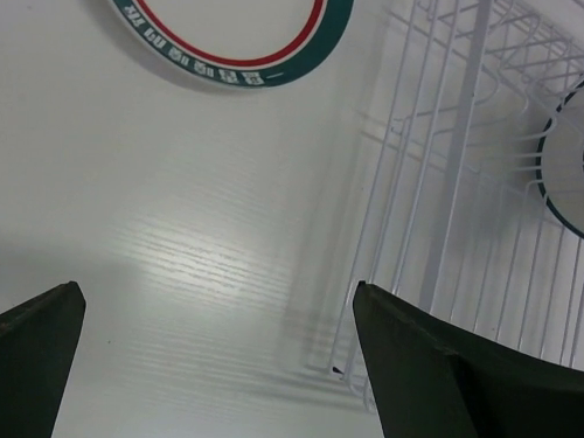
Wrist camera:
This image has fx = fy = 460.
Is the plate located at (241, 21) right or left of the gripper's fingertips from this viewpoint? Return JSON. Answer: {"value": "right"}
To reach the plate located at (241, 21), does the dish rack located at (461, 237) need to go left or right, judging by the image? Return JSON. Answer: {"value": "left"}
Relative to the plate located at (241, 21), is the dish rack located at (461, 237) up or down in the image? Return JSON. Answer: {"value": "down"}
